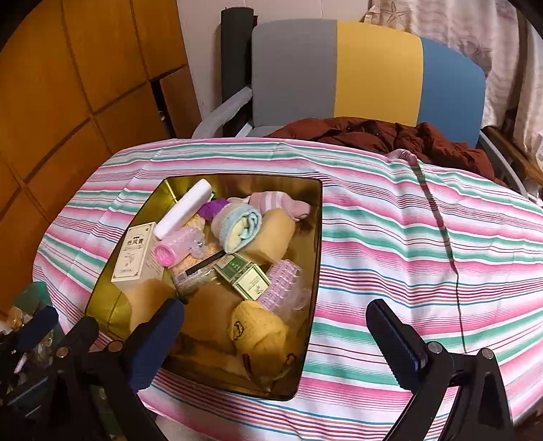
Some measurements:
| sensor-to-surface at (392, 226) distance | 0.300 meters |
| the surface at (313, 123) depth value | 0.674 meters |
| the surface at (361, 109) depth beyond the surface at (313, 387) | 0.629 meters |
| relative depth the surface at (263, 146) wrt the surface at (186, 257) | 0.201 meters |
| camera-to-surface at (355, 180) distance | 0.374 meters |
